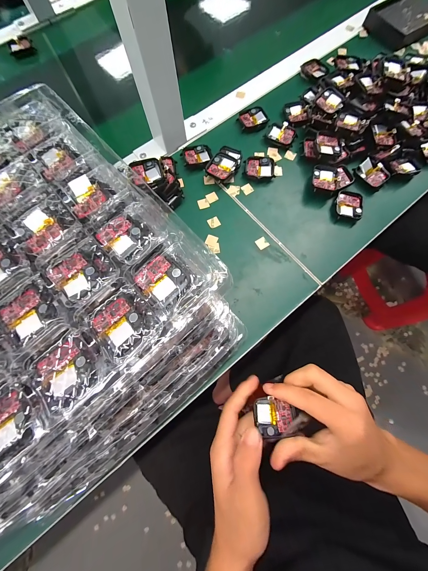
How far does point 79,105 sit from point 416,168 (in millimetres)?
790

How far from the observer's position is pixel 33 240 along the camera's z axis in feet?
0.624

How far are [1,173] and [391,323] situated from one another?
4.059ft

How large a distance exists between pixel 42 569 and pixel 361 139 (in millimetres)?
1496

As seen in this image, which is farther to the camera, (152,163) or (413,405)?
(413,405)

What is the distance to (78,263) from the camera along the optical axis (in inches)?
7.51

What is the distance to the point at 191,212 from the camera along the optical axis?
1.051 ft

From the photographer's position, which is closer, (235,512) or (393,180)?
(235,512)

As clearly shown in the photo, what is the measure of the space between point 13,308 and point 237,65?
54.72 inches

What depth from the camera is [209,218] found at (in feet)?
1.045

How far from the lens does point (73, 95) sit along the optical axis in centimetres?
58.1

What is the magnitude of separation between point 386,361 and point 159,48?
1223 millimetres

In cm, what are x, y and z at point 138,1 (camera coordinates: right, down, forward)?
(-6.9, -25.9, 20.1)

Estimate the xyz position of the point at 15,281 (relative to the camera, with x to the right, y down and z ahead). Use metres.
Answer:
(-0.164, -0.003, 0.181)

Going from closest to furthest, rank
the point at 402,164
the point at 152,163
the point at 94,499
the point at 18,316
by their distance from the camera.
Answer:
the point at 18,316
the point at 152,163
the point at 402,164
the point at 94,499

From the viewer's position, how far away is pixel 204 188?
1.088 feet

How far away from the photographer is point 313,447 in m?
0.212

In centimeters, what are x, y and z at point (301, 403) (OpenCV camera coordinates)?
(8.7, 11.8, 22.0)

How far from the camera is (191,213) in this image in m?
0.320

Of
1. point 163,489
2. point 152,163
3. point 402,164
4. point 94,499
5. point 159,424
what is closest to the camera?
point 159,424

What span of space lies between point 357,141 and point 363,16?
1.078ft

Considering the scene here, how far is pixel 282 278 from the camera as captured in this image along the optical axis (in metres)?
0.291

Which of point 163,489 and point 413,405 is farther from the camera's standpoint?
point 413,405
